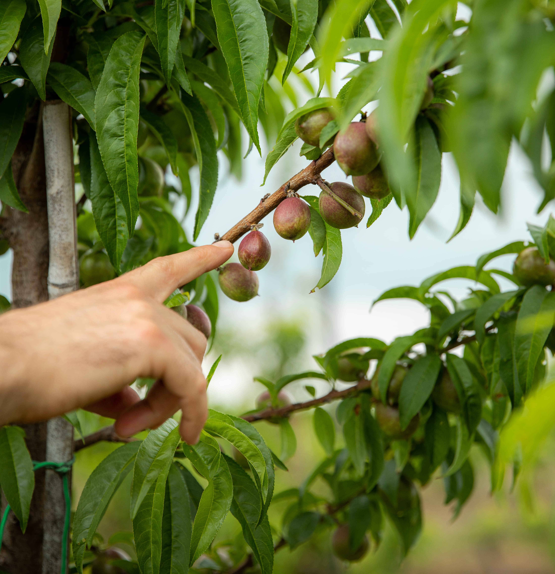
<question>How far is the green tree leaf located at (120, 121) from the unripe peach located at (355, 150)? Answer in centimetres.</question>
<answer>The Euclidean distance from the green tree leaf located at (120, 121) to the unripe peach located at (355, 150) measures 16.0 centimetres.</answer>
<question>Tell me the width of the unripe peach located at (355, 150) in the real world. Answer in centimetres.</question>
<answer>The unripe peach located at (355, 150) has a width of 2.7 centimetres.</answer>
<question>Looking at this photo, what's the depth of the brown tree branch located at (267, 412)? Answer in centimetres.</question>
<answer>The camera is separated from the brown tree branch located at (267, 412) by 68.6 centimetres.</answer>
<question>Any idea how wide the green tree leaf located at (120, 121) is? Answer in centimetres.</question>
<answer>The green tree leaf located at (120, 121) has a width of 2.5 centimetres.</answer>
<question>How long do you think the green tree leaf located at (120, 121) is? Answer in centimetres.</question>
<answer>The span of the green tree leaf located at (120, 121) along its longest direction is 12.2 centimetres.</answer>
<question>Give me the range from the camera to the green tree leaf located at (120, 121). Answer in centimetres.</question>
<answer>In this image, the depth of the green tree leaf located at (120, 121) is roughly 49.8 centimetres.</answer>
